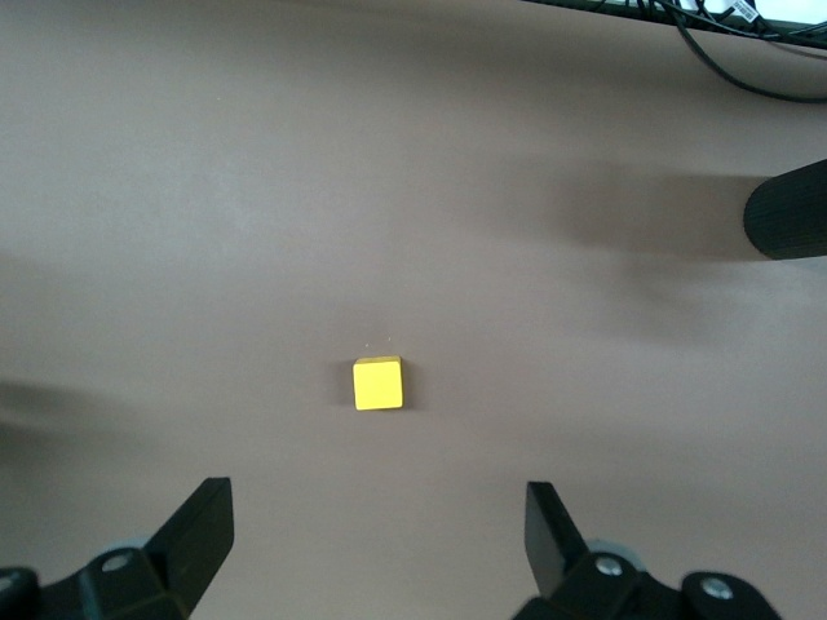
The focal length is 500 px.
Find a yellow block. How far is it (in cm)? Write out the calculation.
Position in the image: (377, 375)
Endpoints: (376, 358), (380, 409)
Size in pixels = √((380 - 376)² + (409 - 358)²) = 51 px
Real size ≈ 5.3 cm
Depth = focal length · real size / size in pixels = 500 · 5.3 / 51 = 52.0 cm
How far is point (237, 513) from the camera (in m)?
0.585
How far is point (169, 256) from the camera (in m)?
0.576
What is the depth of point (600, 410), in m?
0.577
